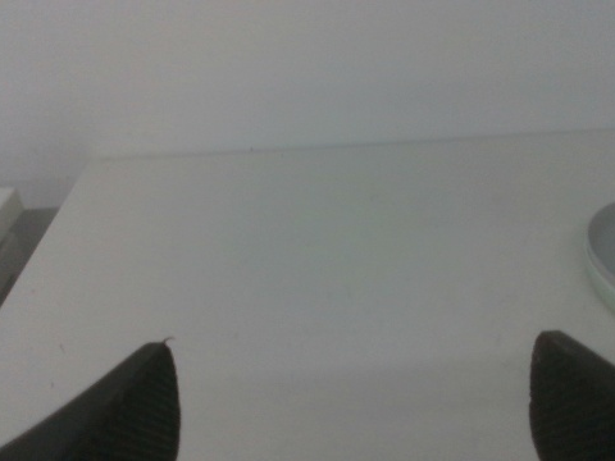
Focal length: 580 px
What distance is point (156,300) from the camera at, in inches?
16.6 inches
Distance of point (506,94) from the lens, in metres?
0.627 metres
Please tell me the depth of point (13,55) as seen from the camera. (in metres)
0.583 metres
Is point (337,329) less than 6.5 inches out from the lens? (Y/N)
N
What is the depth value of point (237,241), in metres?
0.483 metres
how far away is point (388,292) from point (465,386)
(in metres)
0.097 metres
